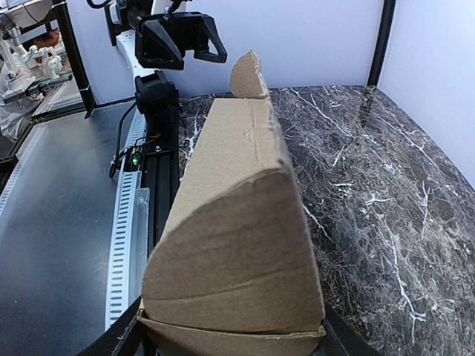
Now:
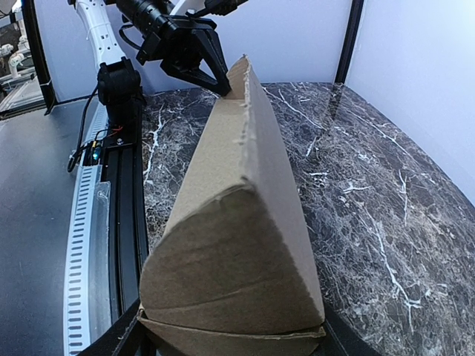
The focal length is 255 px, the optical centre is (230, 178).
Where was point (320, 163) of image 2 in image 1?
[346, 173]
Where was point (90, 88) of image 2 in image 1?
[127, 91]
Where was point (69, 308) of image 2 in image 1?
[111, 301]
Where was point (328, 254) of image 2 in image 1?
[343, 263]
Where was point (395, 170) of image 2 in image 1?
[419, 182]
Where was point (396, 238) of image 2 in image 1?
[411, 251]
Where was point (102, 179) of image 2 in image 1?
[142, 185]
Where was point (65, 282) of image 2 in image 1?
[108, 279]
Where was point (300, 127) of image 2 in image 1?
[330, 136]
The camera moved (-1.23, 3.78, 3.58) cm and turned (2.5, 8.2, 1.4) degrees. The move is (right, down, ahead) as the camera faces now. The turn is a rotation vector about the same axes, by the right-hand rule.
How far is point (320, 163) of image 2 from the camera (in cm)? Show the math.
Match in image 1: (346, 173)
Lens distortion: too large to triangulate
Depth by eye ≈ 48.7 cm
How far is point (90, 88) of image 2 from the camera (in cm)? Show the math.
Match in image 1: (127, 91)
Lens distortion: too large to triangulate
Depth by eye ≈ 66.1 cm
